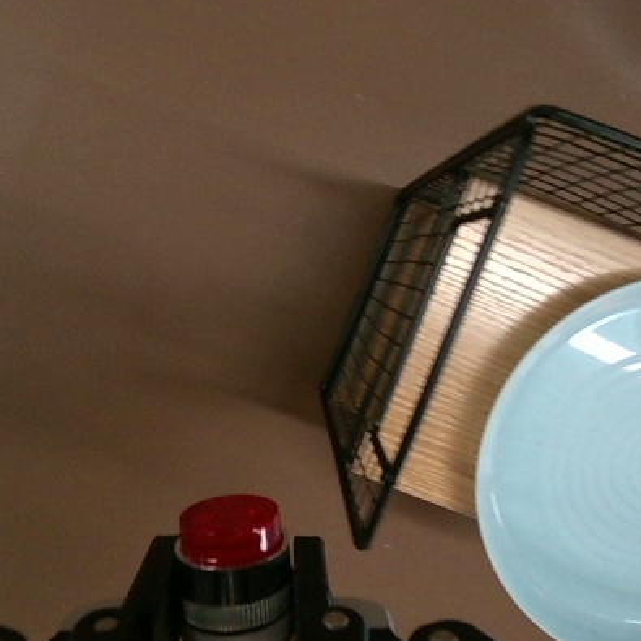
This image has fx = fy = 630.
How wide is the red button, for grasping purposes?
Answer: 2.3 centimeters
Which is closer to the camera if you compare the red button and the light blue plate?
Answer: The red button
